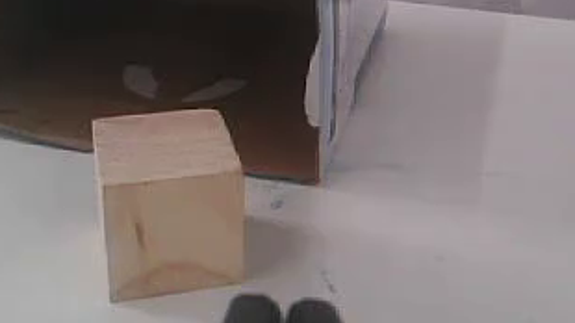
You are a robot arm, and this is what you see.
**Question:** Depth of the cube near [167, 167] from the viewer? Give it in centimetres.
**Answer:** 39 centimetres

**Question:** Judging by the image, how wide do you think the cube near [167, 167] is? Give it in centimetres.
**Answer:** 6 centimetres

